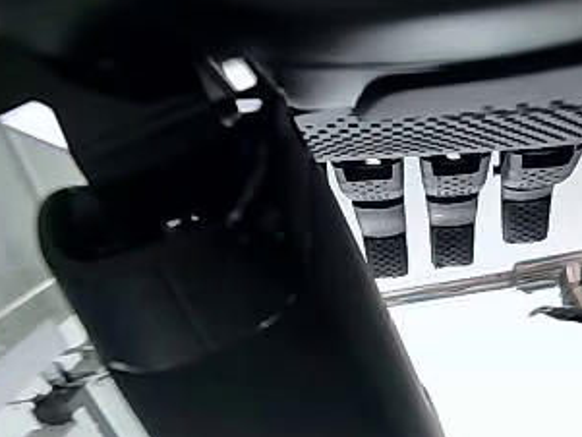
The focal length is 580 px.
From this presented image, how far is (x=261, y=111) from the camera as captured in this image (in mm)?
59

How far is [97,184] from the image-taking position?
5.9 cm

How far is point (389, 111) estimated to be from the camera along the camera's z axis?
0.209 feet

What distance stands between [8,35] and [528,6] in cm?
4.4

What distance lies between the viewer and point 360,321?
0.199 ft

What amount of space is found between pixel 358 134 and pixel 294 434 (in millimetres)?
41

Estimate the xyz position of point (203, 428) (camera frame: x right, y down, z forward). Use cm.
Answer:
(-0.9, 2.2, 6.1)

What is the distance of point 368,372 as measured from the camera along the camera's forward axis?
60 millimetres

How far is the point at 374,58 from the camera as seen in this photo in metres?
0.06

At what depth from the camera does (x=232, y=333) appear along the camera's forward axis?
0.188 feet

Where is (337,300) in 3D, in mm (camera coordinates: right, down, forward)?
(5, 8, 60)

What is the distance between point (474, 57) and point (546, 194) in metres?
0.11

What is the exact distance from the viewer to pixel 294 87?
6.0cm

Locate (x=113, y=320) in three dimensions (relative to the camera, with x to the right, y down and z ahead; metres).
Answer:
(-0.017, 0.010, 0.058)

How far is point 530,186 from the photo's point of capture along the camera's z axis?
5.77 inches

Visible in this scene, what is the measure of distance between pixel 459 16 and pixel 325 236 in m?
0.02

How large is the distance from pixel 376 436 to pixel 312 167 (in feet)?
0.10
